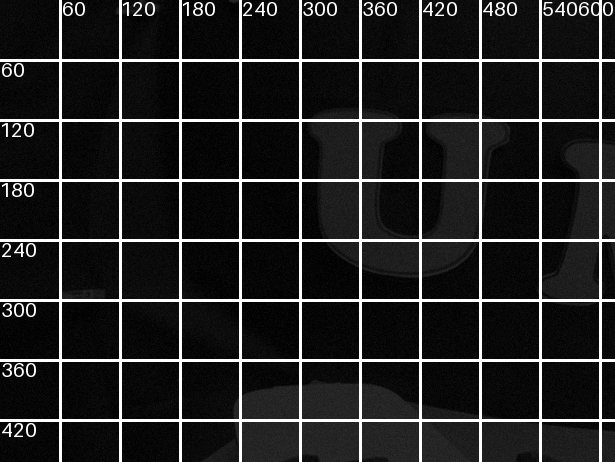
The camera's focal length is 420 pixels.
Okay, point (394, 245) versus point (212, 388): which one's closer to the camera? Point (394, 245).
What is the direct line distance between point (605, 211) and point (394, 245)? 35.8cm.
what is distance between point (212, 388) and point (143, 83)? 80.9cm.
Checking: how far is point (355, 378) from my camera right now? 80.6cm.
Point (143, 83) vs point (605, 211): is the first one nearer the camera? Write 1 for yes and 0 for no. 0
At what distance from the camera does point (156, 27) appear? 86.5cm.
